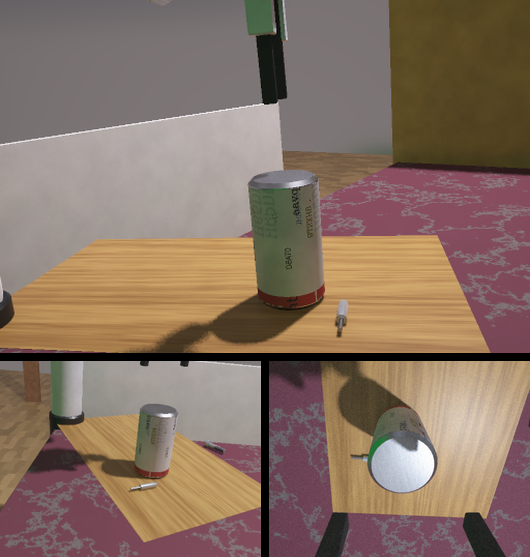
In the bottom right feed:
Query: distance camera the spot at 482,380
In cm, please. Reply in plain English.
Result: Close to 27.2cm.
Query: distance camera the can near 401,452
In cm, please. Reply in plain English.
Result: Close to 18.0cm.
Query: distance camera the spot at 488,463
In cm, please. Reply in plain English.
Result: Close to 32.6cm.
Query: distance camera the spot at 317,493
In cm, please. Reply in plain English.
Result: Close to 34.3cm.
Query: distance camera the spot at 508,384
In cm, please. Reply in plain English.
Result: Close to 27.5cm.
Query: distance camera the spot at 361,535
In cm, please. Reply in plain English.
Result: Close to 38.7cm.
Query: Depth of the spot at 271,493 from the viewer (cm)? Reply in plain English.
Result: Estimated at 34.1cm.
